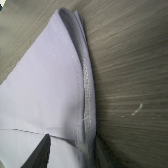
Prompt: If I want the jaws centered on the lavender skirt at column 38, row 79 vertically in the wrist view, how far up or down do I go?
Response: Up by 3.2 cm.

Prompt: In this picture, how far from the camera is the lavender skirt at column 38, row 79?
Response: 13.6 cm.

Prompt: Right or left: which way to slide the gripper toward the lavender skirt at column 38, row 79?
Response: Left.

